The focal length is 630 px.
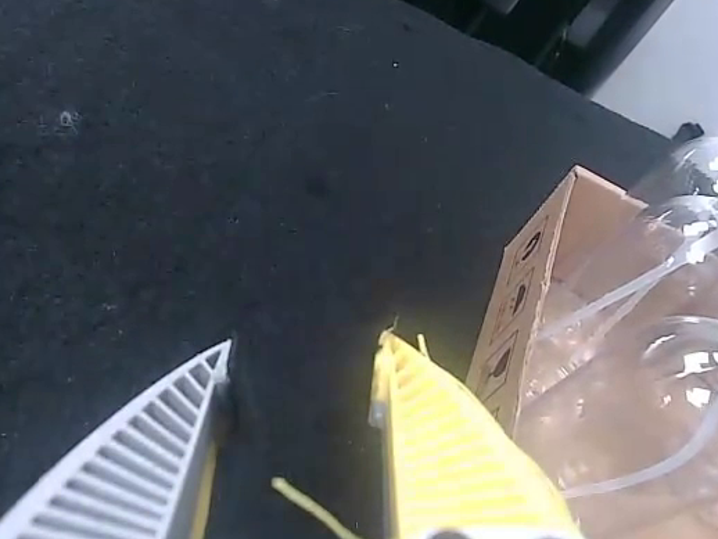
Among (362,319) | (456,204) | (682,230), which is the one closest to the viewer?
(682,230)

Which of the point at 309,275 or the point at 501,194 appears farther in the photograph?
the point at 501,194

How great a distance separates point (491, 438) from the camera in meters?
0.10

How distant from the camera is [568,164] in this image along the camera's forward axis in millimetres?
344

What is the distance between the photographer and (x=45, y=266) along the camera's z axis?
0.20m

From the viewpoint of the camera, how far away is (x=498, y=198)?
0.30 metres

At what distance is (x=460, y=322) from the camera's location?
0.25 meters

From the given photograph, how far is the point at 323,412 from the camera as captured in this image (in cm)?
20.3

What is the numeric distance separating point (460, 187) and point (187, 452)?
0.762 feet

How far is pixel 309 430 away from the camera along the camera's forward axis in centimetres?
19.8

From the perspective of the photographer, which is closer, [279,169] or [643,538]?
[643,538]

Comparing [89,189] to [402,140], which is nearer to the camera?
[89,189]

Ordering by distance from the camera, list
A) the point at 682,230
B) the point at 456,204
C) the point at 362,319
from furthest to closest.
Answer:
the point at 456,204 → the point at 362,319 → the point at 682,230

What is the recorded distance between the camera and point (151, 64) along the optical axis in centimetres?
27.4

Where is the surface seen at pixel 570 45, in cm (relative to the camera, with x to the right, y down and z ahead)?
(57.9, -61.8, 179.2)

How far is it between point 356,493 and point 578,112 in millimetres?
281

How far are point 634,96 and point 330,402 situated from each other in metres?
1.79

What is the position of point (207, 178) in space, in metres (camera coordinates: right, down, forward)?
(-0.060, -0.036, 0.245)

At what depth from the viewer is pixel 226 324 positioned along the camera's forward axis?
0.21m

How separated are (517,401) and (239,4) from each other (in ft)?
0.83

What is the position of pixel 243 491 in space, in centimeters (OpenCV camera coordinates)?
(-3.3, 6.4, 17.9)

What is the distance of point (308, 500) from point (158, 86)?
0.600 ft

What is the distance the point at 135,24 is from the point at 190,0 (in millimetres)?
40
